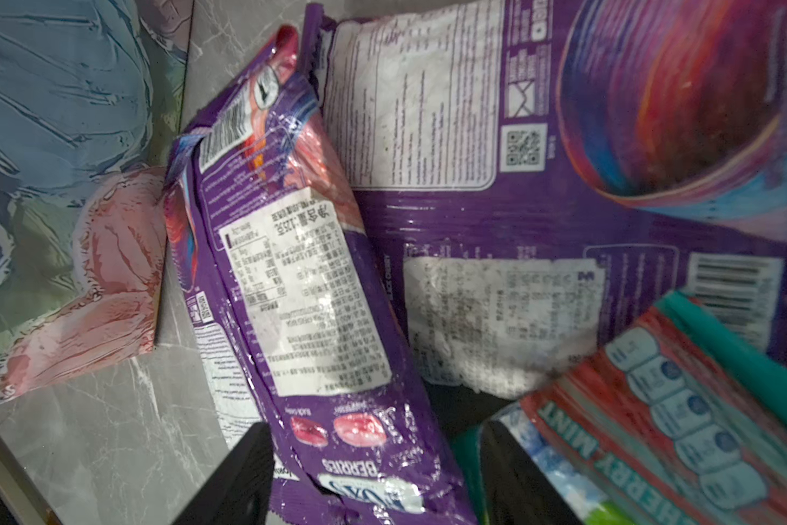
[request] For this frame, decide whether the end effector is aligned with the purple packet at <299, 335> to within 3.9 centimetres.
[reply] Yes
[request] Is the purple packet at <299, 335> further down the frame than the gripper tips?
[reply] No
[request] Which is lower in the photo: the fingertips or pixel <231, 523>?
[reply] Pixel <231, 523>
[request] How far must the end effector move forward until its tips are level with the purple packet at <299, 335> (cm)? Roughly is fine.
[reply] 3 centimetres
